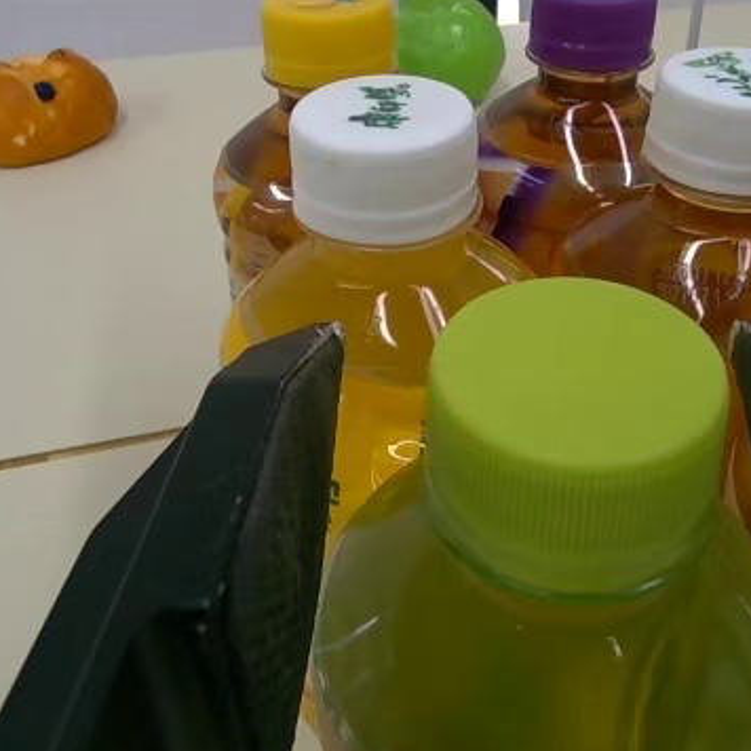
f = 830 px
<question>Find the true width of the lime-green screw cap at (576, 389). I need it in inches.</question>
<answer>1.1 inches.</answer>
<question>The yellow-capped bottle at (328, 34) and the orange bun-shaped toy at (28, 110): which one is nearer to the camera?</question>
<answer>The yellow-capped bottle.</answer>
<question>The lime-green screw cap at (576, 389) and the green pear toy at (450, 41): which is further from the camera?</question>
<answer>The green pear toy.</answer>
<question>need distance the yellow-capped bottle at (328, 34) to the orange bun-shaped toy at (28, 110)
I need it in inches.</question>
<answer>12.9 inches.</answer>
